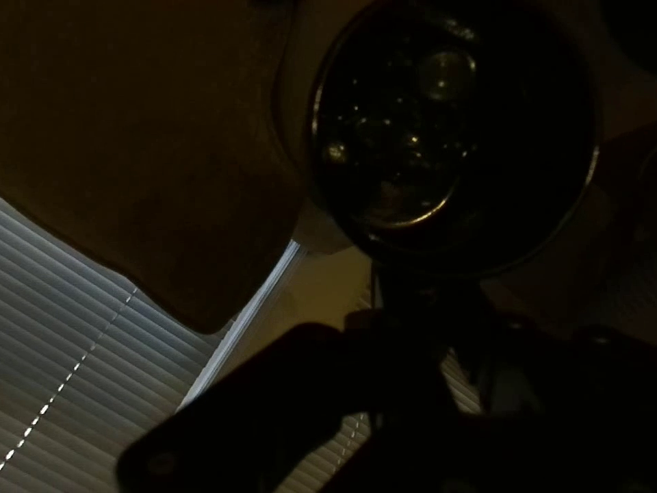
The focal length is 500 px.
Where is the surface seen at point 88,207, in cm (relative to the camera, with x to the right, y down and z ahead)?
(-26.4, -4.3, 55.4)

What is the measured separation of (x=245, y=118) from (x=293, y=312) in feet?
1.721

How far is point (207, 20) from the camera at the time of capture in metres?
0.478

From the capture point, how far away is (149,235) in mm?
576

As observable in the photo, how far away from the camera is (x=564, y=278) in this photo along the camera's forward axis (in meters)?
1.235

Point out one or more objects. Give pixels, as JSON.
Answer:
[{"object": "black mug", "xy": [525, 157]}]

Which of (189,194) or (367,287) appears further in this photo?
(367,287)

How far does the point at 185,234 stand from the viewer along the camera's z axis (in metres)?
0.580

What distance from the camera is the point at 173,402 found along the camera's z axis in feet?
2.910

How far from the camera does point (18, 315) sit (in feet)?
2.731

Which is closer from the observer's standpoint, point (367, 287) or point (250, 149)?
point (250, 149)

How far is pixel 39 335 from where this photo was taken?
2.746 ft

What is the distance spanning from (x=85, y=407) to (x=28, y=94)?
554 mm

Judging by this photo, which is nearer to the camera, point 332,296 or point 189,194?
point 189,194

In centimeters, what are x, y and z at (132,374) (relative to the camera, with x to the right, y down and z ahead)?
(-34.0, 22.2, 87.3)

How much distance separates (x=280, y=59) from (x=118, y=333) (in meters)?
0.594

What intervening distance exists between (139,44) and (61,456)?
67.4cm

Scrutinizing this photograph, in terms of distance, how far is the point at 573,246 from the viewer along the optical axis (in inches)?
49.06
